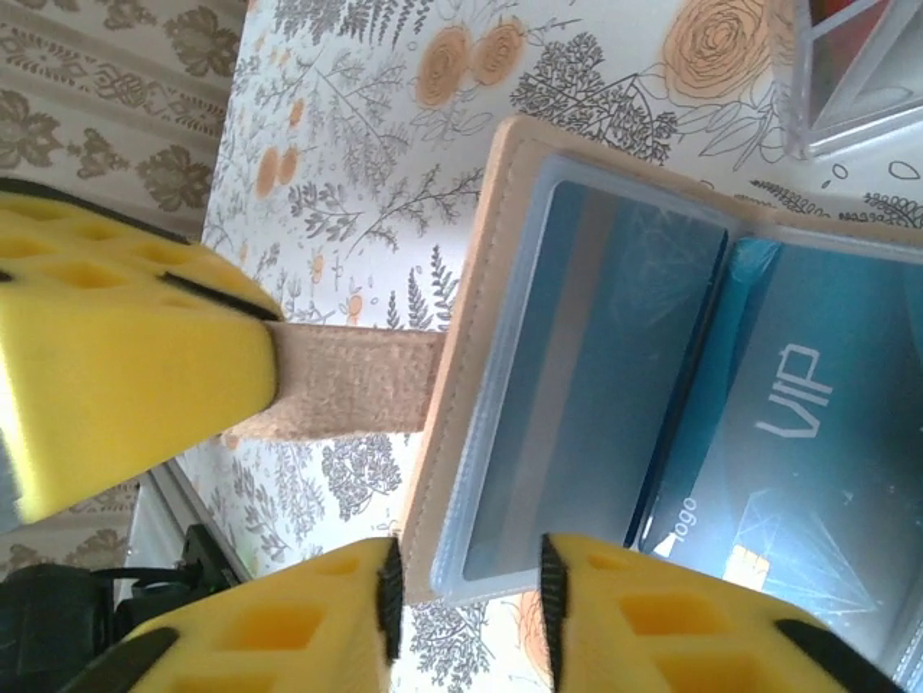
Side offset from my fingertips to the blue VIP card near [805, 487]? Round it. right: 3 inches
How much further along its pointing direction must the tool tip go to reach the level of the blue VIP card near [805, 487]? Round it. 1 inch
